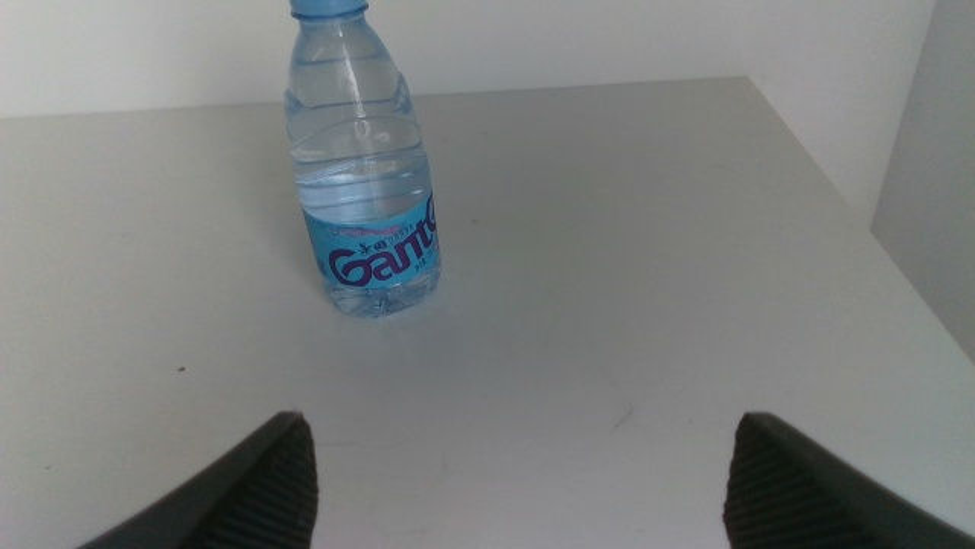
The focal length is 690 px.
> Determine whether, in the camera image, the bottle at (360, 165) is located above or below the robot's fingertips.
Above.
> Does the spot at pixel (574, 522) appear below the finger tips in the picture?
Yes.
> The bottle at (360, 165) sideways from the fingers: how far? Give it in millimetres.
Left by 65 millimetres.
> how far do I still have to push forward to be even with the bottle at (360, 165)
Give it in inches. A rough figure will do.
8 inches.
